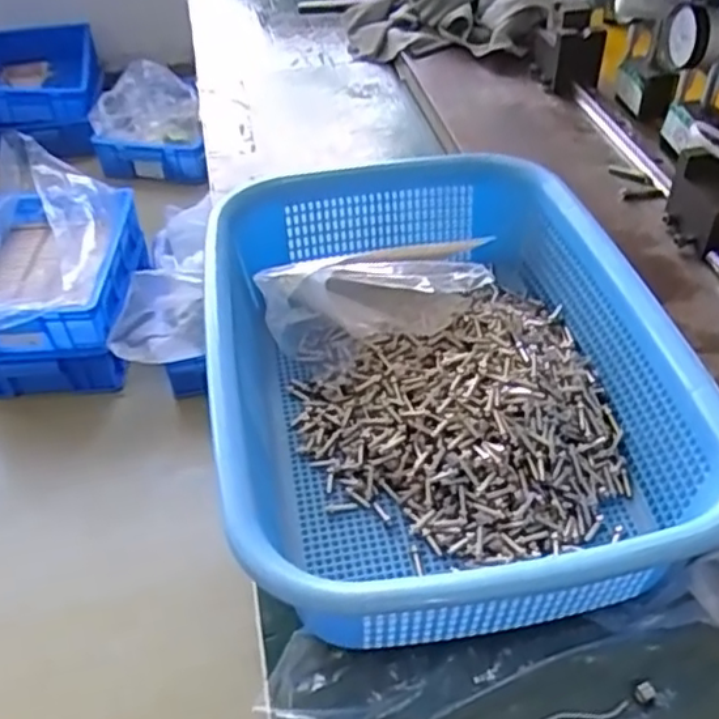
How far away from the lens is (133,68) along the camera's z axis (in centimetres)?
221.8

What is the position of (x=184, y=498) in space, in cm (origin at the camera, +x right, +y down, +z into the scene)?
(-30.1, 24.0, 135.0)

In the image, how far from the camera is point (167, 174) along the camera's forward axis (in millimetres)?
2208

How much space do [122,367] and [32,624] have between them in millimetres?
522

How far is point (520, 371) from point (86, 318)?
1233mm

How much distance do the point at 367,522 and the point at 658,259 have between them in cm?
26.1

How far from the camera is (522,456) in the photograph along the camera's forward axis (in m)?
0.361

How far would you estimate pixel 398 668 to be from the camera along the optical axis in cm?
31.6

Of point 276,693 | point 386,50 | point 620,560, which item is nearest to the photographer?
point 620,560

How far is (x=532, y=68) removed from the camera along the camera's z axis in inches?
26.46

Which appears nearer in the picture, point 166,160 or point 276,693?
point 276,693

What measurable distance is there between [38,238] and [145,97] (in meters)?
0.674

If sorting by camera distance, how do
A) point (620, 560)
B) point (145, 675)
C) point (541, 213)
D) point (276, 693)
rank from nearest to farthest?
point (620, 560), point (276, 693), point (541, 213), point (145, 675)

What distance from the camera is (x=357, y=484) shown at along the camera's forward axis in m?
0.377

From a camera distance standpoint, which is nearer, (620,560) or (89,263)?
(620,560)

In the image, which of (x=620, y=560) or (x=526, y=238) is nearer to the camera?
(x=620, y=560)

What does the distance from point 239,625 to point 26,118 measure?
6.237 feet

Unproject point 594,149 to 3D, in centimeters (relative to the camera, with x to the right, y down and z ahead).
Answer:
(17.8, -16.0, 58.2)

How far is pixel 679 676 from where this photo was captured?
0.995 ft

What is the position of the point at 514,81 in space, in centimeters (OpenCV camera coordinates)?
(13.5, -24.1, 66.6)

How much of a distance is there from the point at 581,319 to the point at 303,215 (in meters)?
0.177

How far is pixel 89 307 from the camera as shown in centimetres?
147.0

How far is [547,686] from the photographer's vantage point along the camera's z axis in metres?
0.304
